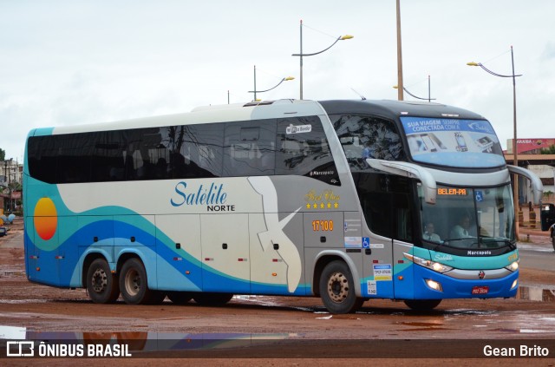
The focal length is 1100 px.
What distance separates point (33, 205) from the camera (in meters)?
27.7

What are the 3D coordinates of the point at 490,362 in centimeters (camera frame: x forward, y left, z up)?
(1194, -231, -194)

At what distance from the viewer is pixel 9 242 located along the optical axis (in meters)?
75.8

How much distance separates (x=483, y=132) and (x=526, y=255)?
24483 mm

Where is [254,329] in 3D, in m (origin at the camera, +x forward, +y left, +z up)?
(16.73, 0.35, -2.22)

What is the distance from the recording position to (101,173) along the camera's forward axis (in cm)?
2603

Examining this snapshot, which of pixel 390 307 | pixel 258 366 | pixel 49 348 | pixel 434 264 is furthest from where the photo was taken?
pixel 390 307

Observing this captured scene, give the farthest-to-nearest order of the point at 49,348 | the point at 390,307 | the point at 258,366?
the point at 390,307, the point at 49,348, the point at 258,366

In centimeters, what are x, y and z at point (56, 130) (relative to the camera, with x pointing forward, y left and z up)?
(2742, 550, 132)

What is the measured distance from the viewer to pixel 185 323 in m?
18.4

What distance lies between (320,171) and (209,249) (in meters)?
3.68

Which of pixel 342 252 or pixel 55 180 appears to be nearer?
pixel 342 252

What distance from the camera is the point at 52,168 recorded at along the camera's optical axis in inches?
1070

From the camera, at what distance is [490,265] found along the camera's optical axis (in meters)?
20.1

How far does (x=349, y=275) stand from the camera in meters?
20.9

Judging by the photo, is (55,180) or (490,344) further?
(55,180)

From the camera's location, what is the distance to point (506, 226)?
805 inches

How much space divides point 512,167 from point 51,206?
11.6 metres

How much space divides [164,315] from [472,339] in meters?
8.10

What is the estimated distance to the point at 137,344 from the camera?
14391mm

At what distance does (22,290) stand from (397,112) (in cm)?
1437

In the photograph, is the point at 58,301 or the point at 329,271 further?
the point at 58,301

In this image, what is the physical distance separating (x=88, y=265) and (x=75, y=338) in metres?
11.6
